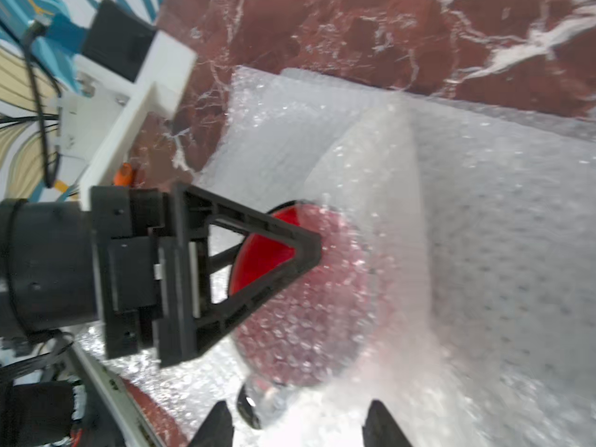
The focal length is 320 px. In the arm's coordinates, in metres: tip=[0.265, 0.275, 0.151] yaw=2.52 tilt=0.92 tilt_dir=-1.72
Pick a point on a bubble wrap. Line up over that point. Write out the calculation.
Bubble wrap: at (556, 356)
Where the gripper would land: (403, 382)
Gap right in the picture ~ 0.082 m
Gap up in the picture ~ 0.016 m
Picture right, in the arm's axes = (cos(yaw), sin(yaw)) = (cos(2.52), sin(2.52)) = (-0.813, 0.582)
Picture up, in the arm's axes = (-sin(yaw), cos(yaw)) = (-0.582, -0.813)
Move = gap right * picture right + gap up * picture up = 0.082 * (-0.813, 0.582) + 0.016 * (-0.582, -0.813) = (-0.076, 0.035) m
Goal = tip + move = (0.265, 0.275) + (-0.076, 0.035) = (0.189, 0.310) m
Distance to move = sqrt((-0.076)**2 + 0.035**2) = 0.084 m
Already lined up (within 0.02 m)? 0.084 >= 0.02, so no
